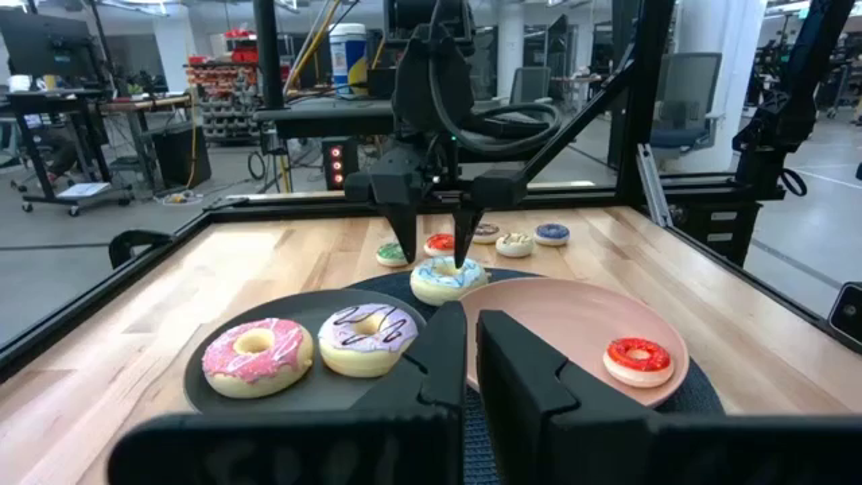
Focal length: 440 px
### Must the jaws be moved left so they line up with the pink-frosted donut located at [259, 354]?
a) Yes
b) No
a

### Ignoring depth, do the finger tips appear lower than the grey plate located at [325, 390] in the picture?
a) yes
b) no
b

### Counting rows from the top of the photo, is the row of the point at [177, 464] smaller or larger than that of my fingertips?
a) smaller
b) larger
b

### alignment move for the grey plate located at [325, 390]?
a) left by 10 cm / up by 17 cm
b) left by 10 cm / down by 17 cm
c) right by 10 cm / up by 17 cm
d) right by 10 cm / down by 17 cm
b

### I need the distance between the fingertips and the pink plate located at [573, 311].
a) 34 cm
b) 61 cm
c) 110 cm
a

